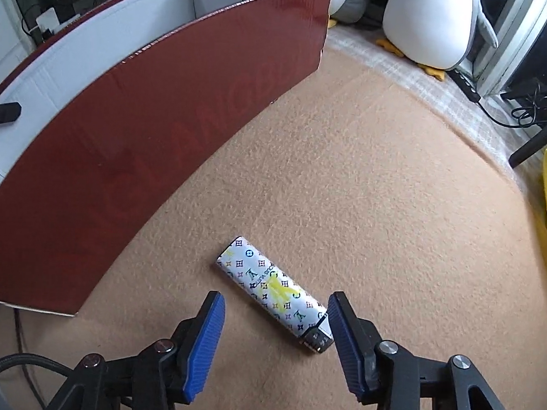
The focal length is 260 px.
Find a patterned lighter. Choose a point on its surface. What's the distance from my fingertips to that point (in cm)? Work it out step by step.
Where the fingertips would meet: pixel (277, 302), depth ≈ 12.9 cm
Patterned lighter: pixel (243, 262), depth ≈ 14.3 cm
Forward = object depth - fingertip depth = 14.3 - 12.9 = 1.4 cm
Right of the fingertips ≈ -1.9 cm
Down from the fingertips ≈ -1.9 cm
Total distance = √(forward² + right² + down²) = √(1.4² + (-1.9)² + (-1.9)²) = 3.0 cm
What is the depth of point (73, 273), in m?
0.117
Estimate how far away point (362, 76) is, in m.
0.226
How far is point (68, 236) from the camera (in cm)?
10.1
